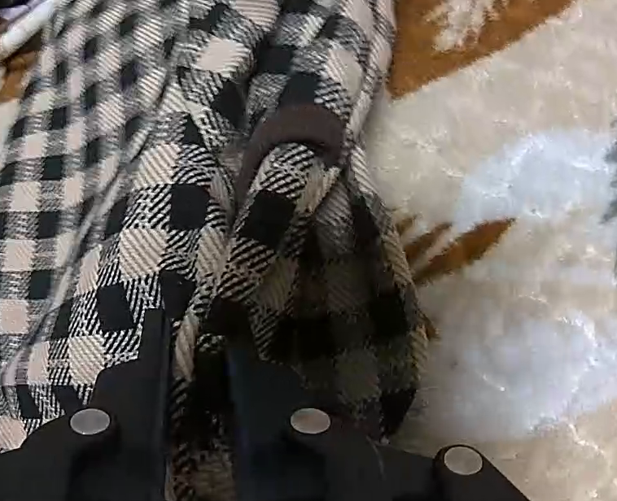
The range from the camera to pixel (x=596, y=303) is 15 cm.
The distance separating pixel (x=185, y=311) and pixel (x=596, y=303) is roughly 13 cm.
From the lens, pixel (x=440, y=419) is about 16 cm away.
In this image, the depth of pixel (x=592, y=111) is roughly 17 cm.
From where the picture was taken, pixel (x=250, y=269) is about 12 cm away.
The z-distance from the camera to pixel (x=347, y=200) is 15 cm.
